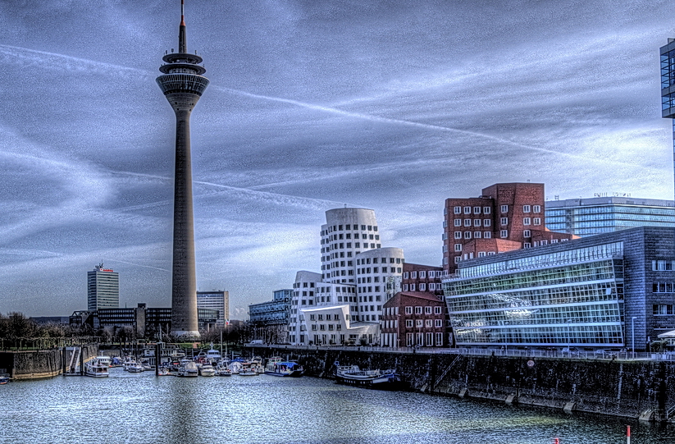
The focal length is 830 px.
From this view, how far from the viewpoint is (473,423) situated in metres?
75.0

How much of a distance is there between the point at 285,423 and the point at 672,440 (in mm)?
33667

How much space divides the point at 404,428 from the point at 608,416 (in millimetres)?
19420

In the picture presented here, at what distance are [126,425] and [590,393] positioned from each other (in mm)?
44419

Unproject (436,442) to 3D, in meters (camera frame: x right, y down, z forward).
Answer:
(7.59, 16.90, 63.95)

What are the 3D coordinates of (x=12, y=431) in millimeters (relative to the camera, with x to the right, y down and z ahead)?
(-28793, 18544, 73135)

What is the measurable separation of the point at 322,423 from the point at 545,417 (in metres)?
20.9

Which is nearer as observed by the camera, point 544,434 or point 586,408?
point 544,434

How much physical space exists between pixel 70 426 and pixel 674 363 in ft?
179

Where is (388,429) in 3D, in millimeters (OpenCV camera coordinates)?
(4385, 17932, 72032)

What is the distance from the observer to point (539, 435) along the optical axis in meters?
66.8

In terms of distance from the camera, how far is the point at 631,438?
64202mm

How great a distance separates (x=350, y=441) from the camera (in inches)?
2579

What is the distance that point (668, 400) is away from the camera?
7089 centimetres

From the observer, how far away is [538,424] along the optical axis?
7303cm

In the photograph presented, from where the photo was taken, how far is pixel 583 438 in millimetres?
64683

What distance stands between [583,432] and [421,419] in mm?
15829

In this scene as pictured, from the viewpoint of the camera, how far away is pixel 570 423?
239 feet

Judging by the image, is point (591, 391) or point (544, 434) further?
point (591, 391)

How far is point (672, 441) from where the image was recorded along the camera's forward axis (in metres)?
61.6
